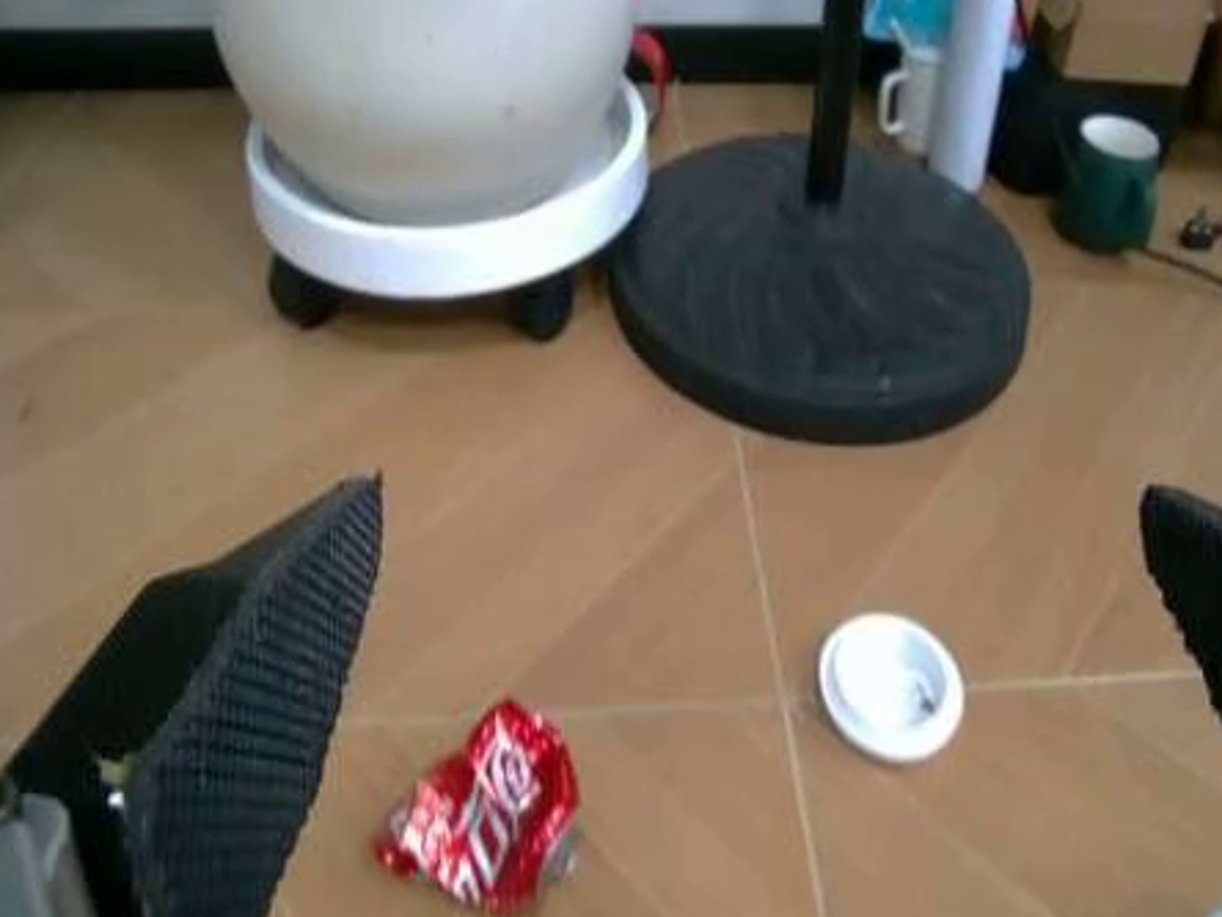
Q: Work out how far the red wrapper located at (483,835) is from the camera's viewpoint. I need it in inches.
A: 19.3 inches
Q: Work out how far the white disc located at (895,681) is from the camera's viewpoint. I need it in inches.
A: 23.1 inches
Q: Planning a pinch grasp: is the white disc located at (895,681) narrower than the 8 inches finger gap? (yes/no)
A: yes
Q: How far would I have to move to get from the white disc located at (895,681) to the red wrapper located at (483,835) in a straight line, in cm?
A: 27.5 centimetres
